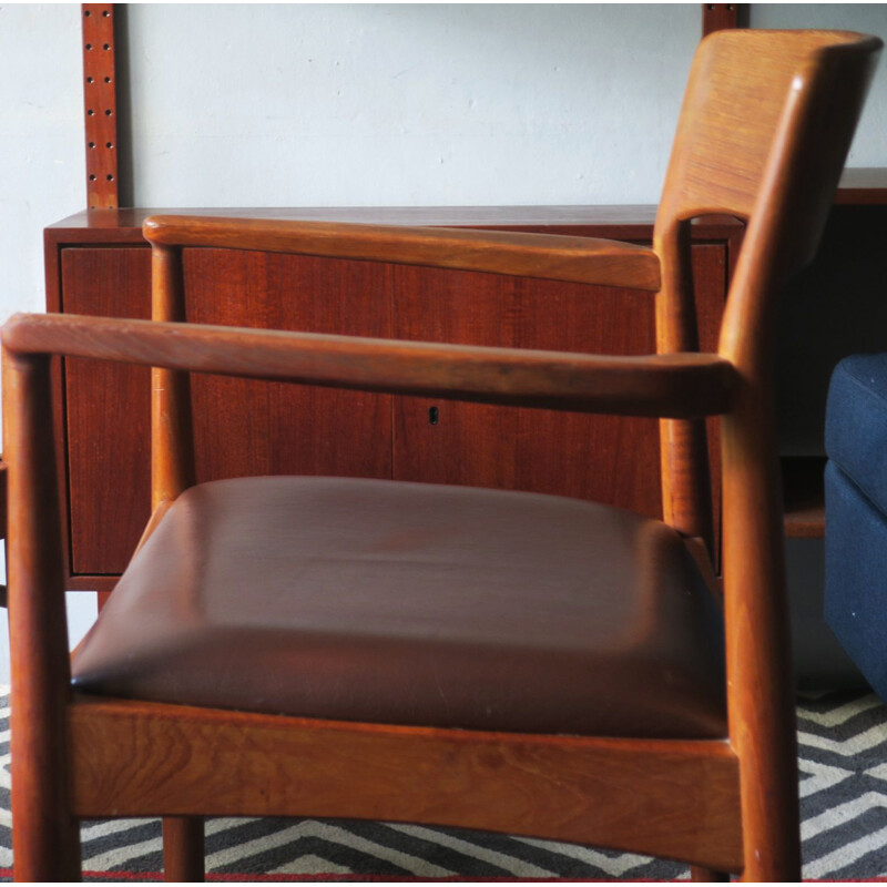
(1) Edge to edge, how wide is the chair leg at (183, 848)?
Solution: 0.1 feet.
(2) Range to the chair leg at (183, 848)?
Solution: 5.2 feet.
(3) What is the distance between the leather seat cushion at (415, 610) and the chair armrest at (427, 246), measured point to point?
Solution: 1.1 feet.
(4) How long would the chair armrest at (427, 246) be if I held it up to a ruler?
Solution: 1.4 feet.
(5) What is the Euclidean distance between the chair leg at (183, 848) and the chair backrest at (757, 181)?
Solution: 2.5 feet.
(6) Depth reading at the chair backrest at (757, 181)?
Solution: 4.3 feet.
